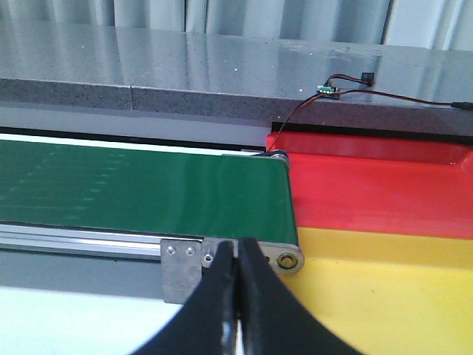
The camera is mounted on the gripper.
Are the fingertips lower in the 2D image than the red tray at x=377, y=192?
Yes

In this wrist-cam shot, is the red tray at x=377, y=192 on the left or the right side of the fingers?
Right

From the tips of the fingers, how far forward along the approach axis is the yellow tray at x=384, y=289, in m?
Approximately 0.18 m

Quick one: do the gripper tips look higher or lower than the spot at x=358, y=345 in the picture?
Higher

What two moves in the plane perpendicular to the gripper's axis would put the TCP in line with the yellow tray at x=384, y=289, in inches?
Right 5 in, then down 6 in

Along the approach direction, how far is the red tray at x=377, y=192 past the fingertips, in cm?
Approximately 36 cm

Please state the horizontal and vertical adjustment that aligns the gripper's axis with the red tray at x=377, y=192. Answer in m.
Right 0.19 m, then down 0.13 m

